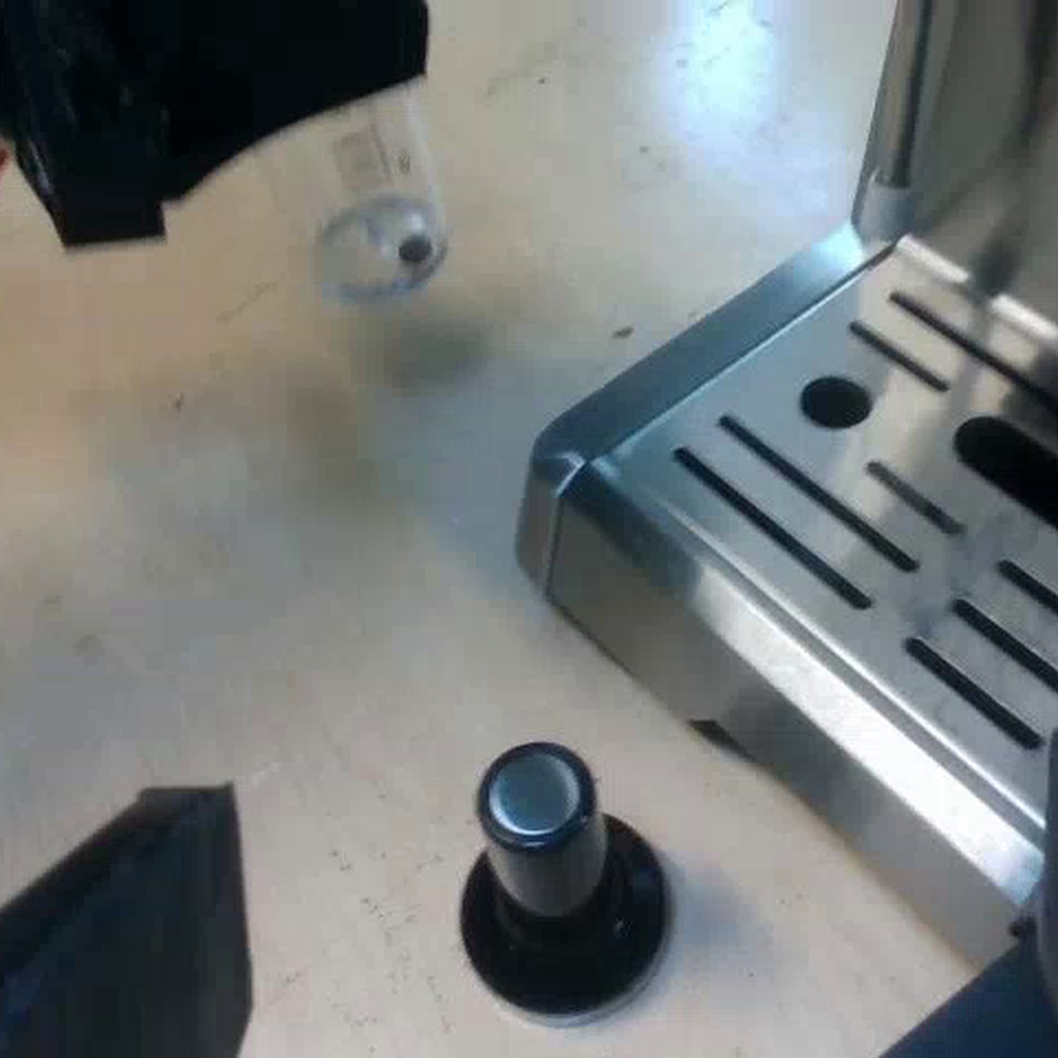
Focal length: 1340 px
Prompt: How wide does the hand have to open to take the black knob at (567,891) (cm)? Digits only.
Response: 4.7

